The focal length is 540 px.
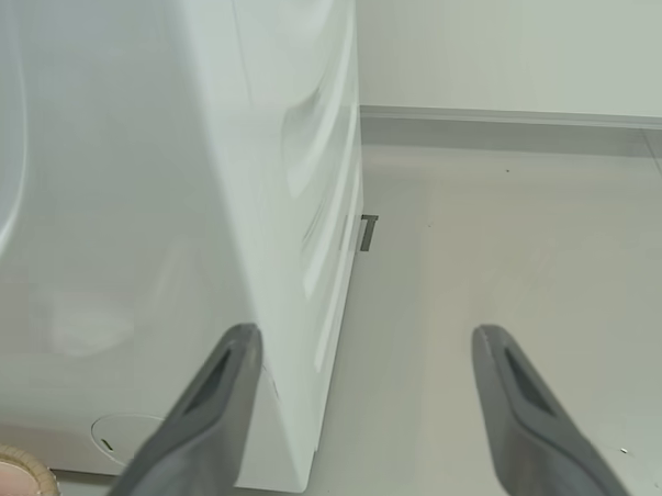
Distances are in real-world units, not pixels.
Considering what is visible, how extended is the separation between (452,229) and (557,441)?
685mm

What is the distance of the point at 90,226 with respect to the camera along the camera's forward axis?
25.9cm

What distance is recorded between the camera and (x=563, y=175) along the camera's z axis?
2.742 ft

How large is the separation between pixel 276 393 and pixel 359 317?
29.3 cm

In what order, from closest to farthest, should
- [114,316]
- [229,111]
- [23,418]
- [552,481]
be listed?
[552,481], [229,111], [114,316], [23,418]

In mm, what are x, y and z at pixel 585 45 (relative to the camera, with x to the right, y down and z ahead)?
(354, -281, 756)

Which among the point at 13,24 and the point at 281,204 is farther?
the point at 281,204

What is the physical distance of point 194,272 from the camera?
0.271 metres

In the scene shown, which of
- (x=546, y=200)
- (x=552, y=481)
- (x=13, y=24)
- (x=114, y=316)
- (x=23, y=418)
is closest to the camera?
(x=552, y=481)

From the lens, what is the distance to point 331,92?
459 millimetres

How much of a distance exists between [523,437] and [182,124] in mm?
181

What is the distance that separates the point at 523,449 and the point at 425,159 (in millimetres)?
834

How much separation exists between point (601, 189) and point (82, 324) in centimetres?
74.8

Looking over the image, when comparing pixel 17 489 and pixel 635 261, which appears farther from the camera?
pixel 635 261

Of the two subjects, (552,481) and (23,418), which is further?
(23,418)

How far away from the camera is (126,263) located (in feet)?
0.895

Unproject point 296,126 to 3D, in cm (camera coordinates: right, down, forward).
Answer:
(-2.1, -7.6, 34.8)

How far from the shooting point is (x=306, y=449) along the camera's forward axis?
1.381 feet

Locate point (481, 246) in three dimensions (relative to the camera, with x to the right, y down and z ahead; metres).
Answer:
(0.200, -0.001, 0.711)

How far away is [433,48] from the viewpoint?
31.30 inches

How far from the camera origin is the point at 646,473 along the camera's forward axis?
0.459 metres

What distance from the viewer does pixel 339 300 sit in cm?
57.3

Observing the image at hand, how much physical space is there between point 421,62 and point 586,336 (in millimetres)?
461
